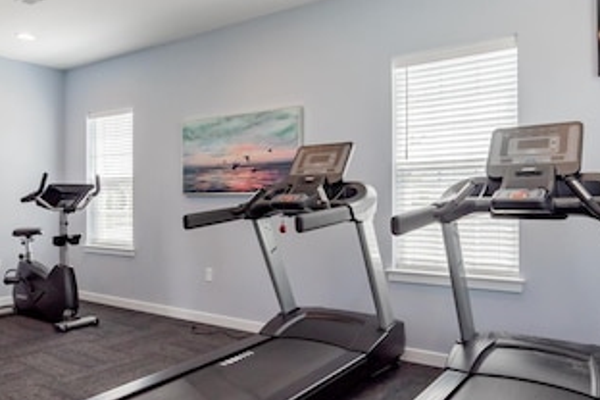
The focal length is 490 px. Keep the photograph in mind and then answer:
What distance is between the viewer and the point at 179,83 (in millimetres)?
4957

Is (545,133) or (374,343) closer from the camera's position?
(545,133)

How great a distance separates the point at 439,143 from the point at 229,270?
221 centimetres

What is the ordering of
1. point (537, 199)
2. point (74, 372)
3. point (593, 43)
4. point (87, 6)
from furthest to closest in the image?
1. point (87, 6)
2. point (74, 372)
3. point (593, 43)
4. point (537, 199)

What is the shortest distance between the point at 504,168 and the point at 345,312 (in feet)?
5.13

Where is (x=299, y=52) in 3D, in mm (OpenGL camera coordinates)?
(-3, 1234, -4129)

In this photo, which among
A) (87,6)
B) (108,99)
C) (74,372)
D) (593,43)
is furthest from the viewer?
(108,99)

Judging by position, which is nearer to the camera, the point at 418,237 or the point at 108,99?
the point at 418,237

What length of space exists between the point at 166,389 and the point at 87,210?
3773 mm

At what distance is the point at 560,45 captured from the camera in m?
2.97

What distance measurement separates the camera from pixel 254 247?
172 inches

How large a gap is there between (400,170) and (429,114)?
45cm

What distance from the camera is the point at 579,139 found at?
7.72 feet

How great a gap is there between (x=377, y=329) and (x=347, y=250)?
2.57 feet

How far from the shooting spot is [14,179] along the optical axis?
18.5 feet

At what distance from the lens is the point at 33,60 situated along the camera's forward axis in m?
5.68

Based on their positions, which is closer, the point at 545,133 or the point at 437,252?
the point at 545,133

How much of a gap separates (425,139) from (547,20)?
104 cm

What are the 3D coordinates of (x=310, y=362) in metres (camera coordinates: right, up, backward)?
(0.07, -0.97, -2.94)

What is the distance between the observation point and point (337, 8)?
391 cm

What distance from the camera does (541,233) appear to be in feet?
10.0

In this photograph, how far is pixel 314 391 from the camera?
2.59 metres

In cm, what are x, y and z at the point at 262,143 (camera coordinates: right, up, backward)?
(-32, 50, -431)
